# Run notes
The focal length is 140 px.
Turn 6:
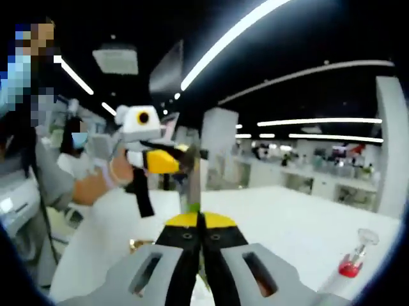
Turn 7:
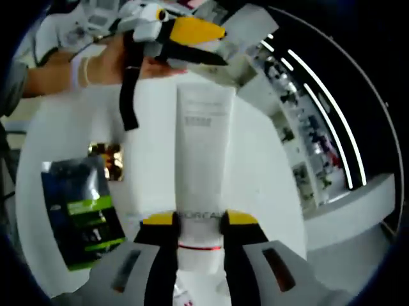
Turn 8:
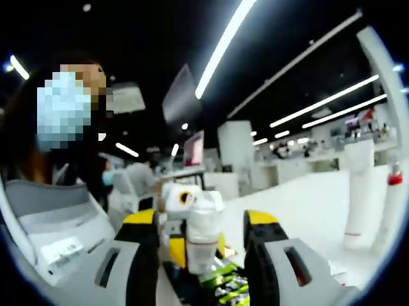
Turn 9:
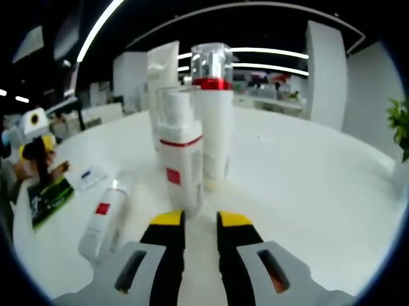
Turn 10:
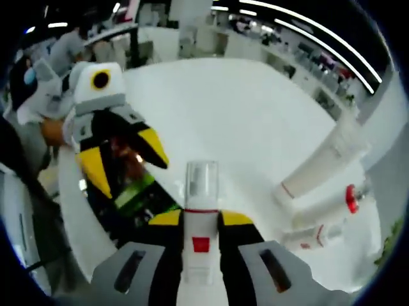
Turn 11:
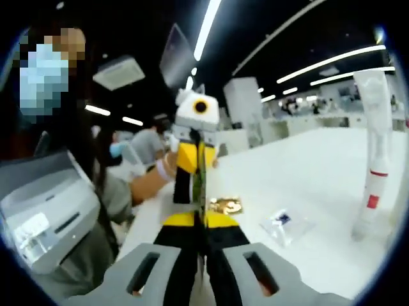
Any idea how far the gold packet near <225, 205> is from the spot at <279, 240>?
0.13 m.

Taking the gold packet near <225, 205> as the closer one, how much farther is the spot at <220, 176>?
0.16 m.

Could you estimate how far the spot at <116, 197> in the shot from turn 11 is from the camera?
0.27 m.

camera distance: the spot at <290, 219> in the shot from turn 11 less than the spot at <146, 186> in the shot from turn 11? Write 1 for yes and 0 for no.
1

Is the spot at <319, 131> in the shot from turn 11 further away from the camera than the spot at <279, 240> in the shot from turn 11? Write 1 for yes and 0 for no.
1

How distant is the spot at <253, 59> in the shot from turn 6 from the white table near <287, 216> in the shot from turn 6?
2.81 m.

